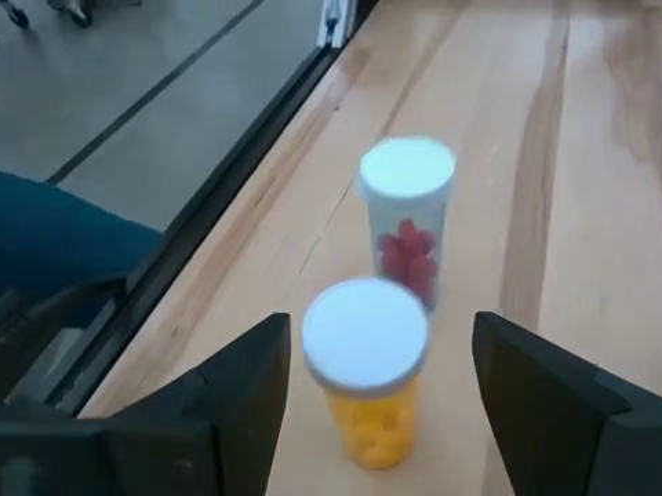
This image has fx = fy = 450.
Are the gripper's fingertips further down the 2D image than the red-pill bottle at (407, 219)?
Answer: Yes.
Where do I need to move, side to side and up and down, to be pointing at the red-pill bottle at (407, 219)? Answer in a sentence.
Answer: The offset is 0.4 inches right and 0.8 inches up.
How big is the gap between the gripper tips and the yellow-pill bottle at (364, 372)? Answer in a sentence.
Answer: The fingertips are 1.0 inches from the yellow-pill bottle at (364, 372).
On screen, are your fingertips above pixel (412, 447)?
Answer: Yes.
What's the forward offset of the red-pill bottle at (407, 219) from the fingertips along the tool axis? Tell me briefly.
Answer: Around 0.8 inches forward.
